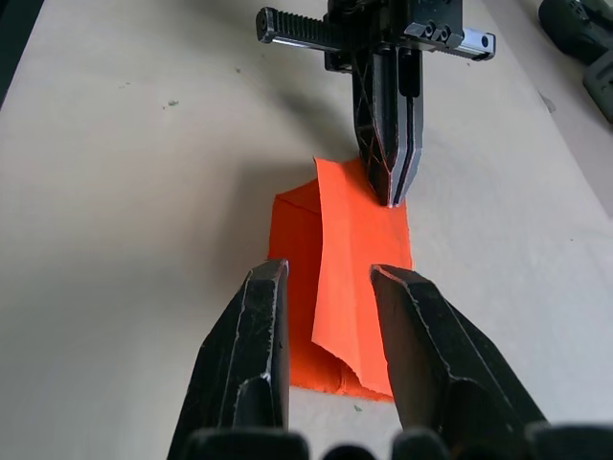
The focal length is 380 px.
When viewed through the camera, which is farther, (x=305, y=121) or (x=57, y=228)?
(x=305, y=121)

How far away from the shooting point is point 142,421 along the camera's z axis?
0.115m

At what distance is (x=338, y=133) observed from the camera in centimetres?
21.8

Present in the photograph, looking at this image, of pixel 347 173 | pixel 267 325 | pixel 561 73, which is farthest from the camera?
pixel 561 73

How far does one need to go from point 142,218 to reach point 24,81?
7.8 centimetres

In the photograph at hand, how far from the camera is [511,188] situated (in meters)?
0.263

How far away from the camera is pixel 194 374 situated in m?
0.062

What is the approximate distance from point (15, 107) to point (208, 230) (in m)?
0.090

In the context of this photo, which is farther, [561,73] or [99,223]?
[561,73]

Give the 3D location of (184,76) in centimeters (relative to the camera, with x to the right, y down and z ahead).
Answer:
(-6.3, -7.8, 19.2)

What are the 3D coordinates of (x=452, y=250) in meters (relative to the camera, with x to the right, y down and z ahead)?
(0.079, 0.013, 0.204)

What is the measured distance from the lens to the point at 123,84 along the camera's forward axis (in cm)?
17.5

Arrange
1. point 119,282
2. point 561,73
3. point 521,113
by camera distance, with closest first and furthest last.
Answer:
point 119,282 < point 521,113 < point 561,73

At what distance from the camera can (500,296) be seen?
202 mm

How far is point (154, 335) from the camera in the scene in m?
0.129

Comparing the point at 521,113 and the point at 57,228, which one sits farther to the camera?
the point at 521,113

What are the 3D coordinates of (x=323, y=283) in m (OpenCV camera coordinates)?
(0.006, 0.020, 0.136)

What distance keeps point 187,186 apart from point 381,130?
0.307 ft

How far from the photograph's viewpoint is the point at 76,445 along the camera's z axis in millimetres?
106

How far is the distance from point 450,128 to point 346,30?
11.7 cm

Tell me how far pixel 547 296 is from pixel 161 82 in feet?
0.801

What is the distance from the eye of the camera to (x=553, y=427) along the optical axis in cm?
4.7

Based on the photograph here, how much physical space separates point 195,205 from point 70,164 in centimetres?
5.0
